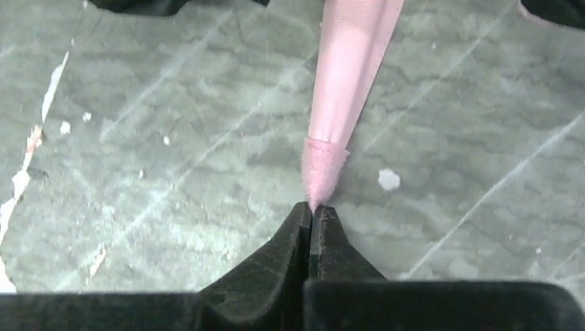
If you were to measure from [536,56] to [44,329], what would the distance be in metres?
0.150

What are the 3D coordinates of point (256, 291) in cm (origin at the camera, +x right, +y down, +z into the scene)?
(-0.6, 2.2, 8.0)

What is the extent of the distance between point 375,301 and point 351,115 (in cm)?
11.6

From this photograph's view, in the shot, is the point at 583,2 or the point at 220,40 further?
the point at 220,40

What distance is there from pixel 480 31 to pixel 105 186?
0.137 metres

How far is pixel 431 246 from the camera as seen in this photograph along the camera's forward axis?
0.149m

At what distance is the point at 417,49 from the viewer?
0.144 m

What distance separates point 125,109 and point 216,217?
48 millimetres

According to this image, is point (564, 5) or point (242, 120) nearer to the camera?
point (564, 5)

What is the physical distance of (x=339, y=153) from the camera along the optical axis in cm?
14.7

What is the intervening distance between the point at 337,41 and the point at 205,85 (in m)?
0.047

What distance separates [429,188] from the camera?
14.7 cm

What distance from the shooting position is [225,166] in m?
0.156

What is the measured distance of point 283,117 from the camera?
15.2 centimetres

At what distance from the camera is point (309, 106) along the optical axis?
0.493 ft

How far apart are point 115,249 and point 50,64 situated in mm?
67

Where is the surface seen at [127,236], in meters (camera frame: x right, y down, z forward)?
(-0.057, 0.025, 0.164)

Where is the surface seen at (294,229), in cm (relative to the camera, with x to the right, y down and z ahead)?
(0.1, 1.7, 11.7)

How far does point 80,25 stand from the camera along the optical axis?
0.521ft

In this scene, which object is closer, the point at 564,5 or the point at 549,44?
the point at 564,5

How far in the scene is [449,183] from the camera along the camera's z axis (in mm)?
146
